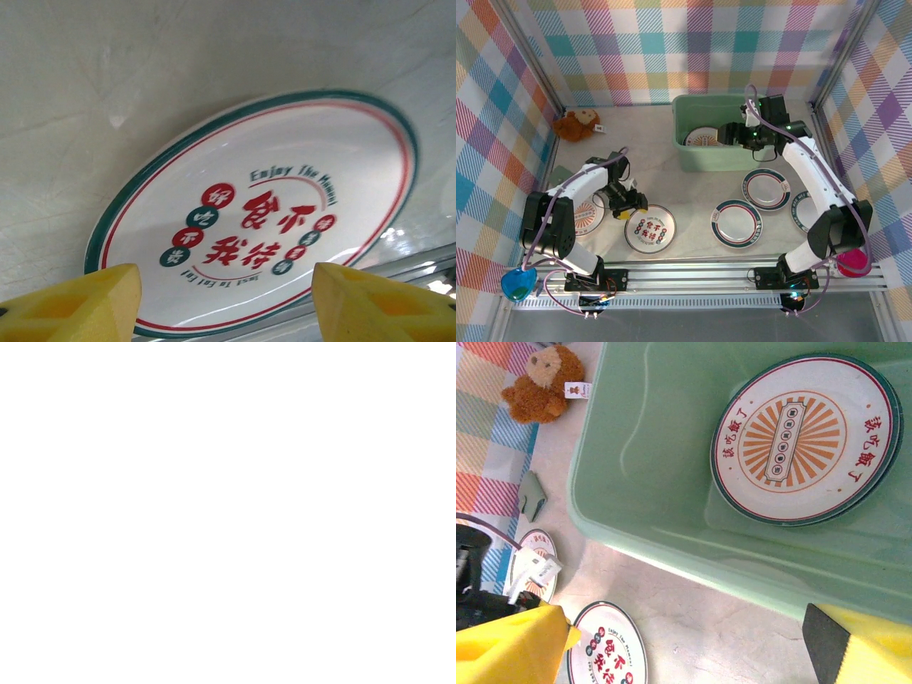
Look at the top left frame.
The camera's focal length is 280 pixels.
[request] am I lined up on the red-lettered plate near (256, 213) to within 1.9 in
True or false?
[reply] true
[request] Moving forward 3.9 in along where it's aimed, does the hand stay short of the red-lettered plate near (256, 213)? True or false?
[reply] false
